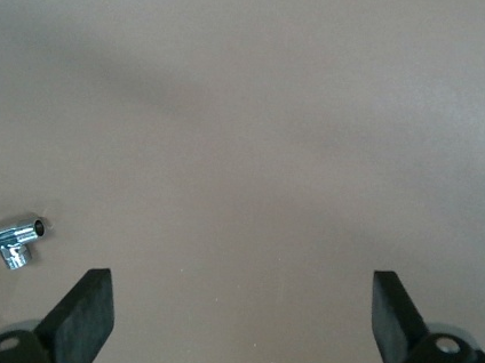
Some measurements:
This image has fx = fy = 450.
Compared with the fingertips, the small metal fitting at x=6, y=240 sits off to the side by 212 millimeters to the left.
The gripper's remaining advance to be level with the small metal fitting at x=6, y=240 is 201 millimeters.
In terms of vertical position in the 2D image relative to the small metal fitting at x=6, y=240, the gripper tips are further down.
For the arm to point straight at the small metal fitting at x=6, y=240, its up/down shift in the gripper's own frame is 50 millimeters down.
